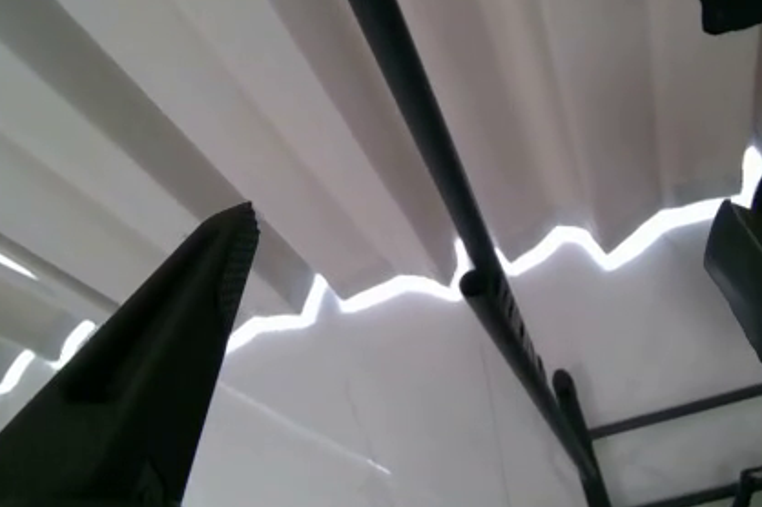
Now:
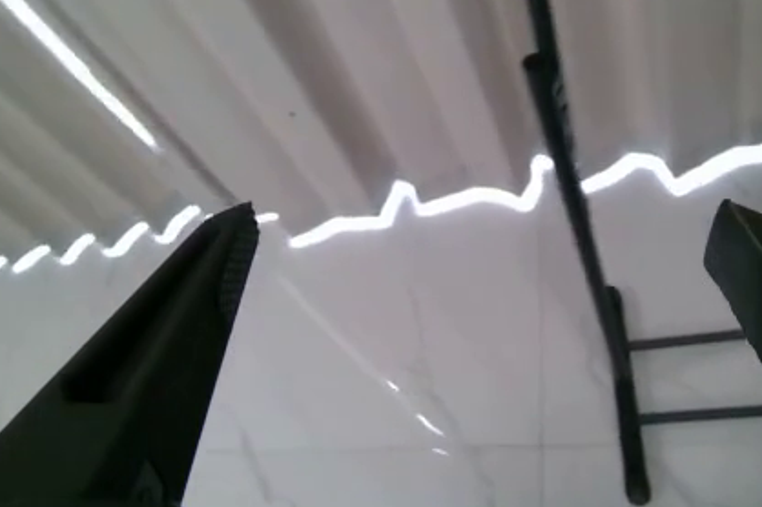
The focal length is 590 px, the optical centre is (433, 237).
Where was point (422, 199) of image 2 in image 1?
[343, 295]
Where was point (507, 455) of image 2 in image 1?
out of view
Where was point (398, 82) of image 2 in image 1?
[305, 189]
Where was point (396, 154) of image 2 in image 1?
[312, 252]
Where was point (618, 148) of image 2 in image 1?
[542, 224]
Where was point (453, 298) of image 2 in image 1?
[396, 402]
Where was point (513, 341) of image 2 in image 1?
[468, 445]
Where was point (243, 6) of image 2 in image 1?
[112, 138]
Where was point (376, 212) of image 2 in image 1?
[296, 310]
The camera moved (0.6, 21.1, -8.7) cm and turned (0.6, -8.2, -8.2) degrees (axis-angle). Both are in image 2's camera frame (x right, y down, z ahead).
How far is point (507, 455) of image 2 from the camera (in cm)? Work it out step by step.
In image 1: out of view, so can't triangulate
Depth by eye ≈ 105.8 cm
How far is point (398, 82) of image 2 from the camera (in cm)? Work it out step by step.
In image 1: (305, 189)
Lens distortion: small
Without the rotation = (305, 189) rotated by (-0.6, 8.2, 8.2) degrees = (399, 185)
Parallax in y = 185 - 82 = 103 px
Pixels from centre = 185 - 237 = -52 px
Depth = (focal length * move down - pixels from centre * move ahead) / parallax = (590 * 21.1 - (-52) * (-8.7)) / 103 = (12449 - 452.4) / 103 = 11996.6 / 103 = 116.5 cm
